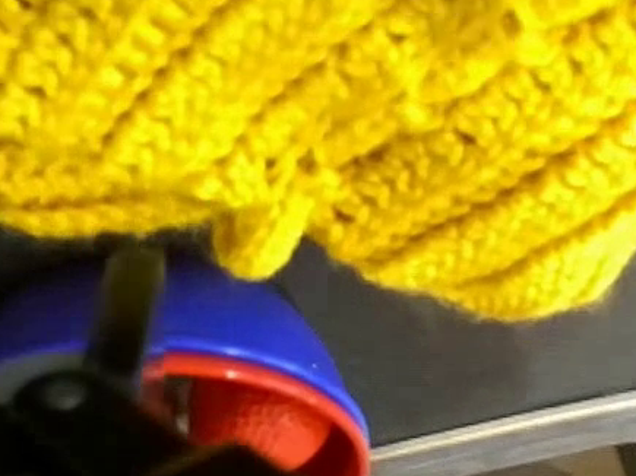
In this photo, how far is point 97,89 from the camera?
0.21 meters

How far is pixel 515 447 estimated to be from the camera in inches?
17.43

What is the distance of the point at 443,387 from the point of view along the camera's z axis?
401 mm

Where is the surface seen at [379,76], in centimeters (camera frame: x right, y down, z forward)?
(1.2, -3.3, 21.7)

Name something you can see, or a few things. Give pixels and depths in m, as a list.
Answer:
- blue-and-red bowl [234, 323]: 0.294 m
- yellow knitted cloth [404, 13]: 0.203 m

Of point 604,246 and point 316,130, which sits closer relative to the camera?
point 316,130

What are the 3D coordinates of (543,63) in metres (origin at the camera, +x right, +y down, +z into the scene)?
(0.044, -0.034, 0.211)

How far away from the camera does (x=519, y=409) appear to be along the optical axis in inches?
16.55

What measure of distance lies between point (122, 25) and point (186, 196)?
0.07 m

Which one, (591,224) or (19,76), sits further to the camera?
(591,224)

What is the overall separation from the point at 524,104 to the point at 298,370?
0.11 metres

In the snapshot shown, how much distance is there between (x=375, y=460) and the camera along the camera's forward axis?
1.447 ft

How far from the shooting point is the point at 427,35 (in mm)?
208

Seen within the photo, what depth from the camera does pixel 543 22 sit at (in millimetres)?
203

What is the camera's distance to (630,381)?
40.8 centimetres

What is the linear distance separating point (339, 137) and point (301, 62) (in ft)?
0.10

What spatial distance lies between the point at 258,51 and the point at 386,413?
234 mm

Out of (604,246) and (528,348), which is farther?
(528,348)
